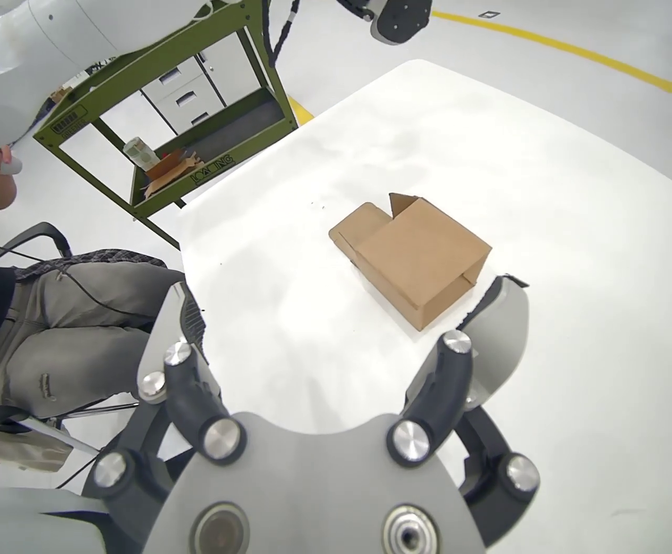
### Give me the depth of pixel (552, 53). I need it in millimeters. Answer in a sentence.
From where the picture was taken, pixel (552, 53) is about 1204 mm away.

### checking depth order, pixel (292, 359) or pixel (133, 129) nearer the camera? Answer in a sentence.
Of the two, pixel (292, 359) and pixel (133, 129), the one nearest the camera is pixel (292, 359).

### How far does the camera sit from pixel (469, 96), in millimeters? Answer in a sentence.
Along the camera's viewing axis, pixel (469, 96) is 395 mm out.

### Can you measure pixel (133, 129) to pixel (239, 339), in millimeters? Answer in a sentence.
The real-world distance between pixel (133, 129) and pixel (239, 339) is approximately 2847 mm.

### As seen in the photo, which lies farther from the camera: pixel (134, 221) or pixel (239, 339)? Answer in a sentence.
As for pixel (134, 221) and pixel (239, 339), the farther away is pixel (134, 221).

### Work out how far pixel (529, 278) is from the camera's viewpoint. I need it in millimeters. Answer in a sentence.
From the viewpoint of this photo, pixel (529, 278) is 249 mm away.

### Straight-line distance, pixel (469, 96) to pixel (292, 359), in millimeters? Answer in a sentence.
The straight-line distance between pixel (469, 96) and pixel (292, 359) is 491 mm.

### Find the distance between pixel (529, 278) and pixel (134, 221). I need it in millimeters. Answer in a sentence.
Going straight from pixel (529, 278) to pixel (134, 221) covers 1968 mm.

